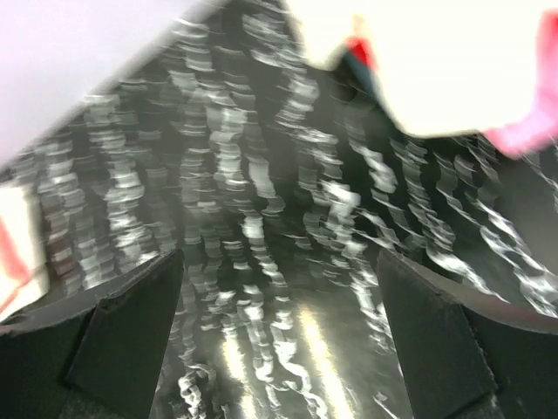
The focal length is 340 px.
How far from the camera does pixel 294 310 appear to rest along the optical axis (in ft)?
1.382

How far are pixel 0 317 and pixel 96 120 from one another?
400 mm

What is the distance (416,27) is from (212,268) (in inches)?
14.40

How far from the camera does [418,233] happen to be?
1.207ft

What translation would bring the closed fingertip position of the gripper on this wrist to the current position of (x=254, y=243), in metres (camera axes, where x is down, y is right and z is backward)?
(0.021, -0.035, -0.300)

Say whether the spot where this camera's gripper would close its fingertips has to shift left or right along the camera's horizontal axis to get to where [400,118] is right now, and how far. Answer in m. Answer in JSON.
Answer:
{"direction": "right", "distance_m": 0.101}

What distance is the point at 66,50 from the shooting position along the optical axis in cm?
49.8

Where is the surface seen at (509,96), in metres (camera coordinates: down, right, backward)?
(-0.083, 0.162, -0.241)

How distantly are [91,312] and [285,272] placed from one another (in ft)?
1.163

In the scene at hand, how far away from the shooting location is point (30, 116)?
596 mm

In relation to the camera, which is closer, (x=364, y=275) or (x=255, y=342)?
(x=364, y=275)

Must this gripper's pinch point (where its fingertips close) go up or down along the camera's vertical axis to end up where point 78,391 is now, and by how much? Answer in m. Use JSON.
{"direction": "down", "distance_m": 0.020}

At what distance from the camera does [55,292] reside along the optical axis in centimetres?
61.0

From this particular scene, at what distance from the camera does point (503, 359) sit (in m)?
0.065

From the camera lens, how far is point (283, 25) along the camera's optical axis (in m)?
0.450

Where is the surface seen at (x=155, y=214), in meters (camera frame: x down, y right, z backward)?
(0.002, -0.194, -0.522)

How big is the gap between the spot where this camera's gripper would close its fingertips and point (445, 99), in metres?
0.199

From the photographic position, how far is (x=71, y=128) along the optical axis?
61.6 cm

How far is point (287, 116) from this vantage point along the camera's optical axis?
1.445ft

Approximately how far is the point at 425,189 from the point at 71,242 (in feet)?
1.902

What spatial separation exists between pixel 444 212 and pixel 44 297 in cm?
68.0

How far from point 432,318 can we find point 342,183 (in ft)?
1.038

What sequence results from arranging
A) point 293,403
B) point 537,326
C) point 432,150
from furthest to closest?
point 293,403, point 432,150, point 537,326

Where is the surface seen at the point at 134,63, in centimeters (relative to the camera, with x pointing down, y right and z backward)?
(-24.8, -24.5, -56.0)

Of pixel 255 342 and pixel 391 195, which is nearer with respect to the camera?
pixel 391 195

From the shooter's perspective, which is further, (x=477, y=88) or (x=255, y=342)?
(x=255, y=342)

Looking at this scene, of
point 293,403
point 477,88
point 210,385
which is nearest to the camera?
point 477,88
